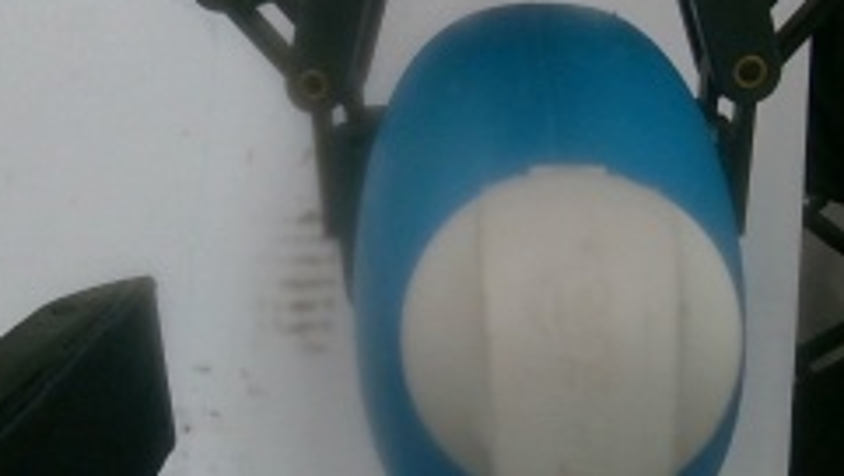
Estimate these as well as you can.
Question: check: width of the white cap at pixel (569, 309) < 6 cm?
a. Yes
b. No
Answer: a

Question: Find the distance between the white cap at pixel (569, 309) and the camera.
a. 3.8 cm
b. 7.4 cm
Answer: b

